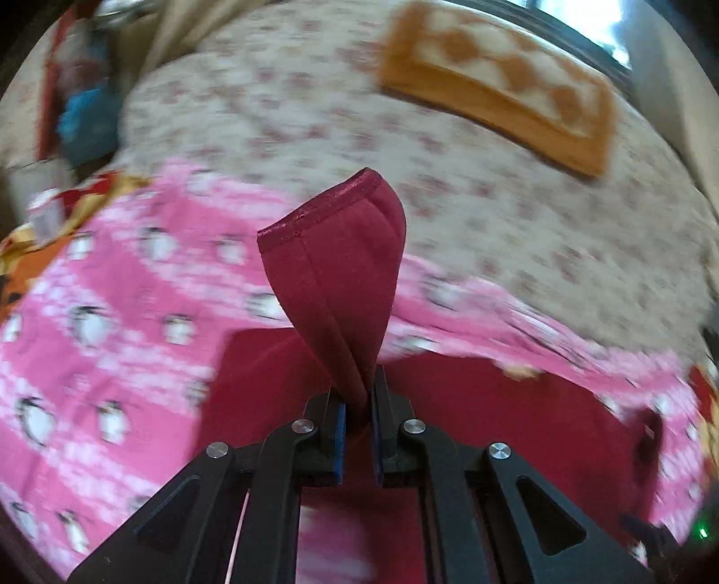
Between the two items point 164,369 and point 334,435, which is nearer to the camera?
point 334,435

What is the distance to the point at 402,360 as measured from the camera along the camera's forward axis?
28.5 cm

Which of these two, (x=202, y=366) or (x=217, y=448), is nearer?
(x=217, y=448)

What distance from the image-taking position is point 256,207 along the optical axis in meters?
0.331

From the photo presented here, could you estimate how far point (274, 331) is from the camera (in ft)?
0.974

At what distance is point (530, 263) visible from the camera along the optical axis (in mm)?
338

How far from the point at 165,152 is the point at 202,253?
9.89 inches

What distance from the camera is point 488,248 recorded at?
0.340 meters

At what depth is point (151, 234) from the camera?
27.1cm

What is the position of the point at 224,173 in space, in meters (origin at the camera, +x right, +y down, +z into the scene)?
(-0.198, -0.188, 0.340)

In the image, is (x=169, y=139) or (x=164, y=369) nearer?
(x=164, y=369)

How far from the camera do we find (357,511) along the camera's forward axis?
167 millimetres

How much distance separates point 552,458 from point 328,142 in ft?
1.632

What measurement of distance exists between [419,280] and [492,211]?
14.9 centimetres

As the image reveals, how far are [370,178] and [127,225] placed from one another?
0.346m

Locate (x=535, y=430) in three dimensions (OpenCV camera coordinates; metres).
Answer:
(0.202, 0.148, 0.245)

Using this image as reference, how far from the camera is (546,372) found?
32.0cm

